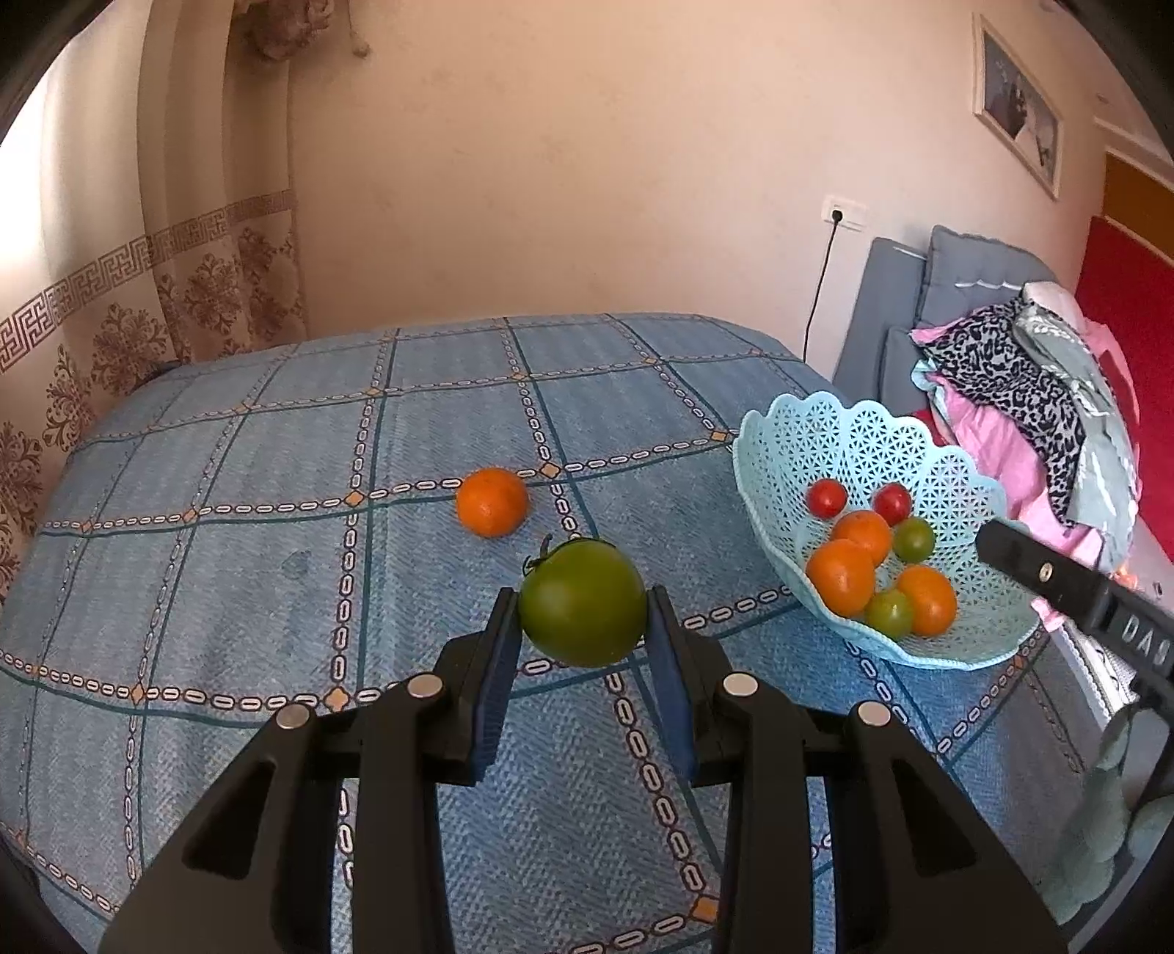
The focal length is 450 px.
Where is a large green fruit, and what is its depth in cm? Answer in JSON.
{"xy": [580, 601], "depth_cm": 10.8}
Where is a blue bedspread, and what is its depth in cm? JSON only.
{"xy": [254, 538], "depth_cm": 21.8}
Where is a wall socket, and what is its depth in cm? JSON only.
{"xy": [853, 220], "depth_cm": 107.5}
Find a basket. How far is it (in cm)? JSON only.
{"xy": [808, 439], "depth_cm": 28.6}
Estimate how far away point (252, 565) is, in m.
0.20
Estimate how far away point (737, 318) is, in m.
1.25
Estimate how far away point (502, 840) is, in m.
0.13
